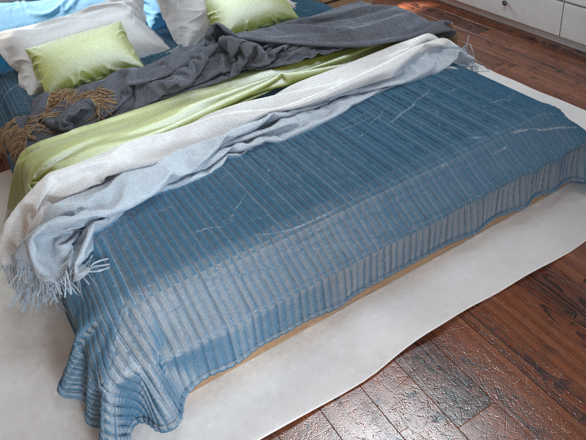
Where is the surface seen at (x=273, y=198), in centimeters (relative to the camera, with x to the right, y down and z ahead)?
(-6, -7, 211)

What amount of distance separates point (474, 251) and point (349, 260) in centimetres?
53

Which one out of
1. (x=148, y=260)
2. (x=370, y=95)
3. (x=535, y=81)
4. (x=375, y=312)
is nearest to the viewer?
(x=148, y=260)

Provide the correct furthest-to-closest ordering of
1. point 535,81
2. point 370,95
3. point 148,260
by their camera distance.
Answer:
point 535,81, point 370,95, point 148,260

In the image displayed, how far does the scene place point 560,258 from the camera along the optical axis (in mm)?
2231

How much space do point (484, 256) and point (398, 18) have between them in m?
1.23

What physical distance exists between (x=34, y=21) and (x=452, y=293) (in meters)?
2.37

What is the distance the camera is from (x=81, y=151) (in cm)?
224

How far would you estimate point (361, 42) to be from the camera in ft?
8.93

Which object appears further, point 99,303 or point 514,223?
point 514,223

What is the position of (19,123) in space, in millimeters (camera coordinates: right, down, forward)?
(-1161, -399, 2602)

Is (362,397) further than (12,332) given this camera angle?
No

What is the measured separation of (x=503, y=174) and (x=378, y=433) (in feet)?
3.20

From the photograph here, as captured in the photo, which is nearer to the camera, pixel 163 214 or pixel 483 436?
pixel 483 436

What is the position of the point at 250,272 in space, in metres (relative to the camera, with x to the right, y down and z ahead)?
(-0.13, 0.15, 1.91)

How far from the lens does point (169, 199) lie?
2142 millimetres

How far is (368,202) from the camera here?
6.83 feet

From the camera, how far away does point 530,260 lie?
2209 millimetres

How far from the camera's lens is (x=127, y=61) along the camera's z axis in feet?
9.39

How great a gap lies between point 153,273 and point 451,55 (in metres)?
1.66

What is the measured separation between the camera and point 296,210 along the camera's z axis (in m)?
2.05

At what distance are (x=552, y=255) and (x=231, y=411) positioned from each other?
1179 millimetres

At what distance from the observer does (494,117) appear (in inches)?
93.7
